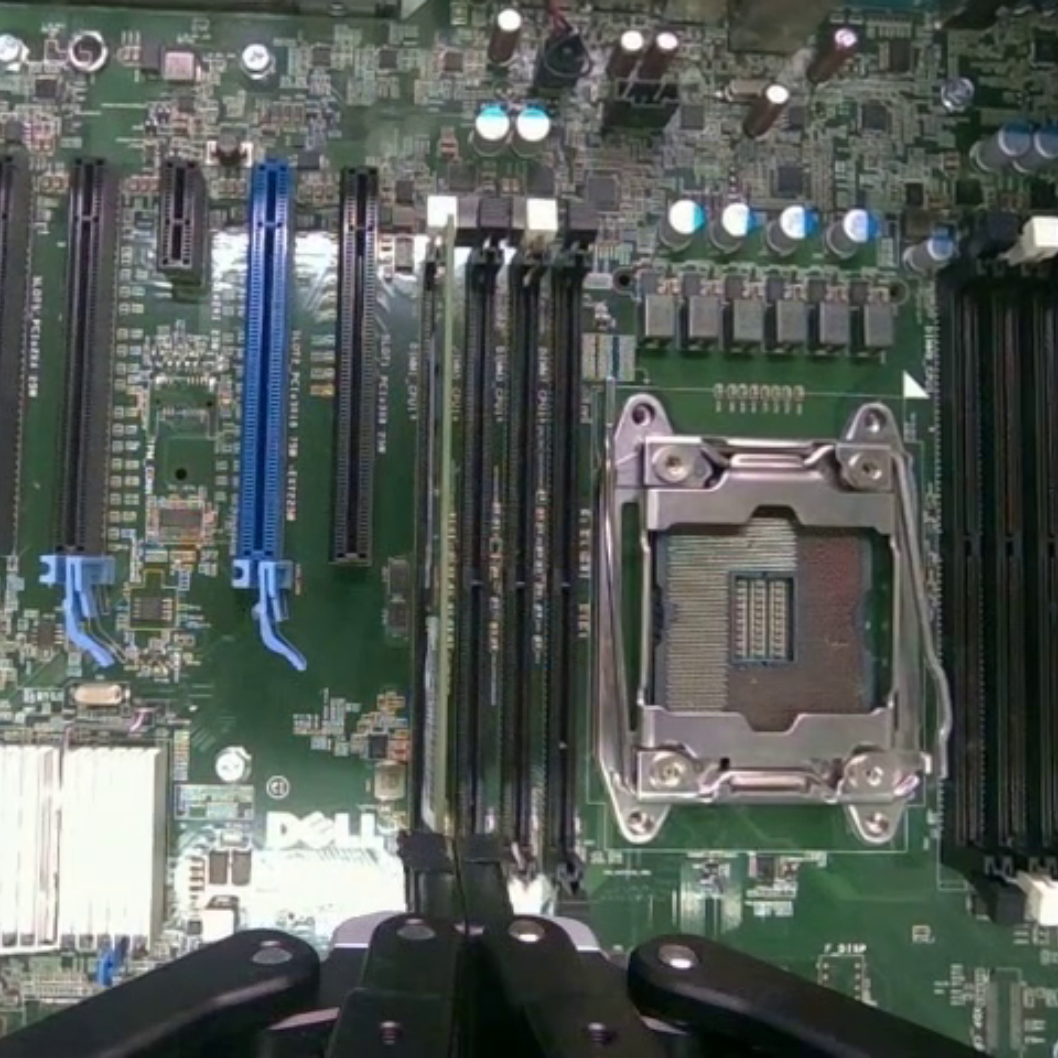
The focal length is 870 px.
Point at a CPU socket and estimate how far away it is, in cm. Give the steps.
Pixel: (768, 651)
Edges: (772, 441), (772, 803)
Apparent size = 803 - 441 = 362 px
Actual size ≈ 8.4 cm
Distance from the camera = focal length × actual size / apparent size = 870 × 8.4 / 362 = 20.2 cm
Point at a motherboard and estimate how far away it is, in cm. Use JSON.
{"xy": [340, 430], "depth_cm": 20.0}
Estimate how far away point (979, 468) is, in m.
0.207
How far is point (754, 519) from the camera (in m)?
0.202
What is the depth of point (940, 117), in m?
0.213
